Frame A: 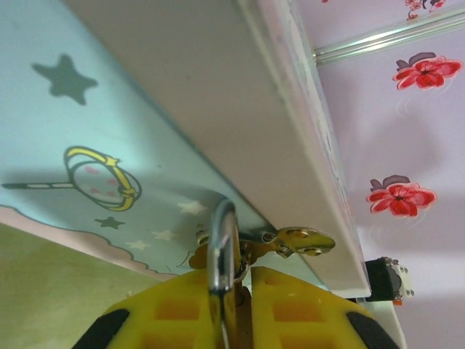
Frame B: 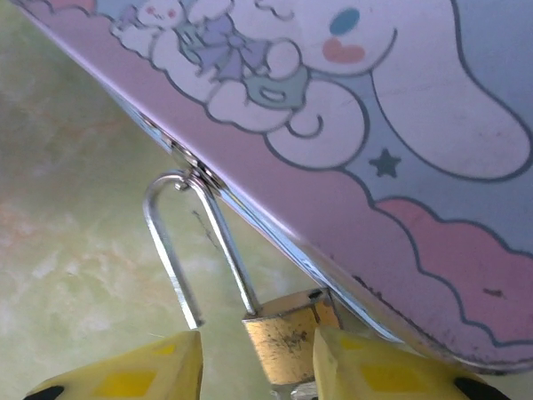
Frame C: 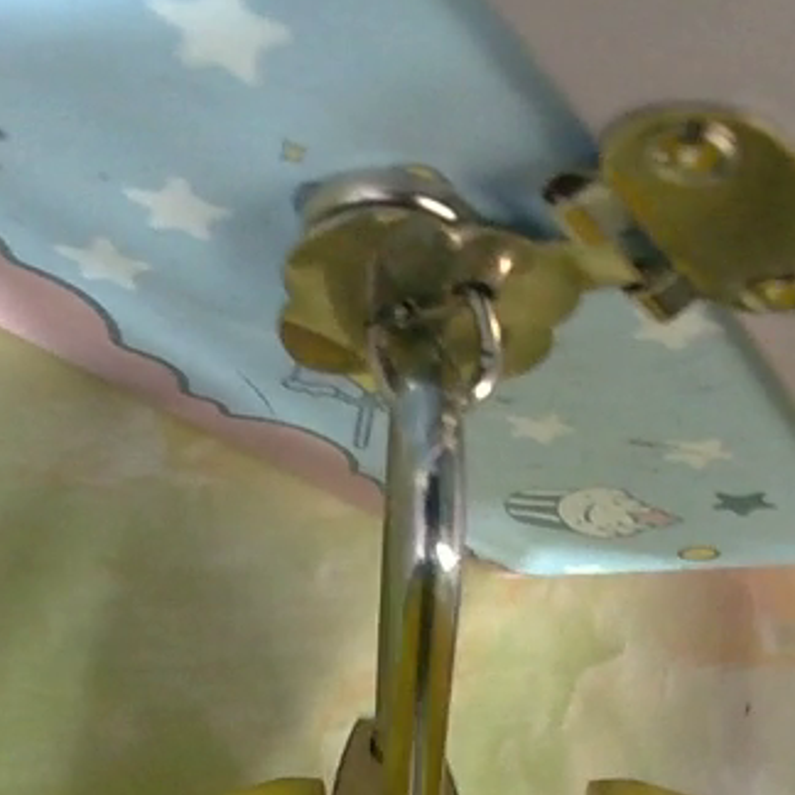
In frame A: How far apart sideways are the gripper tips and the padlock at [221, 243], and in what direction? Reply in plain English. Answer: 0.003 metres left to line up with the padlock at [221, 243].
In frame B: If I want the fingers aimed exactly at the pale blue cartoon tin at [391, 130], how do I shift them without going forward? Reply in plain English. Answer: You'd go 0.025 metres right and 0.058 metres up.
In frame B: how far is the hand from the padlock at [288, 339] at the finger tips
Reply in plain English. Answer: It's 0.017 metres.
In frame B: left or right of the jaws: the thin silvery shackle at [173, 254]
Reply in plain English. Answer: Going by the photo, left.
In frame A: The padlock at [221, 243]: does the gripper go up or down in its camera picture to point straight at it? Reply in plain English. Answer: Head up to aim at the padlock at [221, 243].
